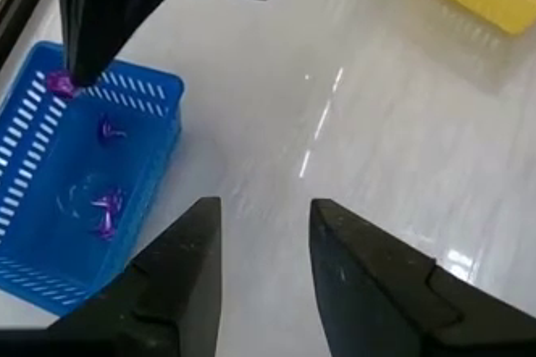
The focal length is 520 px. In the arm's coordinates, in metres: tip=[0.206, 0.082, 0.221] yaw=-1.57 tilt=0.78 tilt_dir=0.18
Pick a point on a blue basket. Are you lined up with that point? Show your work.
Blue basket: pixel (15, 235)
Where the gripper would land if lowered vertically: (304, 312)
Gap right in the picture ≈ -0.192 m
Gap up in the picture ≈ 0.053 m
Picture right, in the arm's axes = (cos(yaw), sin(yaw)) = (cos(-1.57), sin(-1.57)) = (0.001, -1.000)
Picture up, in the arm's axes = (-sin(yaw), cos(yaw)) = (1.000, 0.001)
Move = gap right * picture right + gap up * picture up = -0.192 * (0.001, -1.000) + 0.053 * (1.000, 0.001) = (0.053, 0.192) m
New position = tip + move = (0.206, 0.082) + (0.053, 0.192) = (0.259, 0.274) m
Length of the move = sqrt(0.053^2 + 0.192^2) = 0.199 m
Lined up (within 0.02 m)? 0.199 >= 0.02, so no
